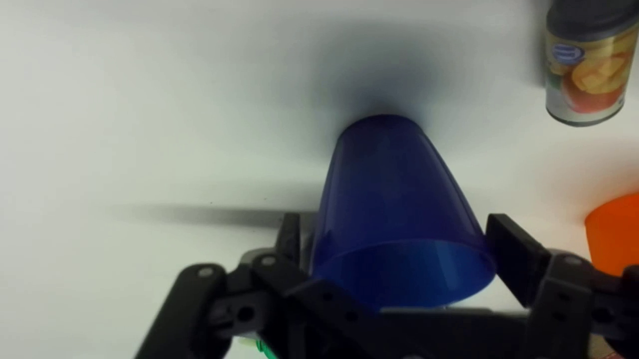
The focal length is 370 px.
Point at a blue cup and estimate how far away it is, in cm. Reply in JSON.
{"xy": [402, 251], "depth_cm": 17.7}
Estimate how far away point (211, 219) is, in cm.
26.9
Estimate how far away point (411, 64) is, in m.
0.16
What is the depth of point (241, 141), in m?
0.20
